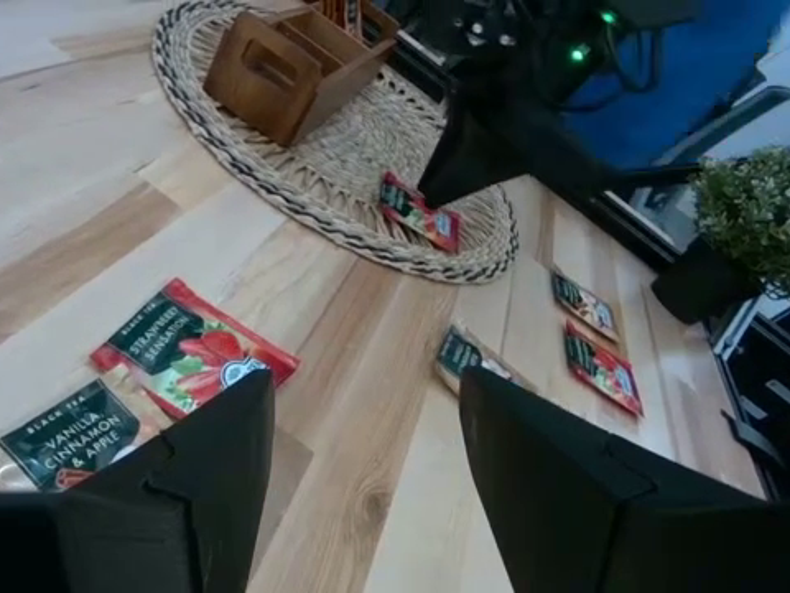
**Question:** Sideways, where's the wooden tray seen at x=292, y=66 compared to the fingertips? Measure in cm. Roughly is fine. Tell me briefly.
**Answer:** 3 cm to the left, roughly.

**Question:** From the wrist camera's point of view, how high or low is the wooden tray seen at x=292, y=66 relative to the gripper's aim? Measure in cm. Roughly is fine. Answer in a sentence.
**Answer:** Jog 8 cm up.

**Question:** What is the projected distance from the fingertips to the wooden tray seen at x=292, y=66 along the approach direction? Measure in cm. Roughly is fine. Tell me briefly.
**Answer:** The wooden tray seen at x=292, y=66: 31 cm.

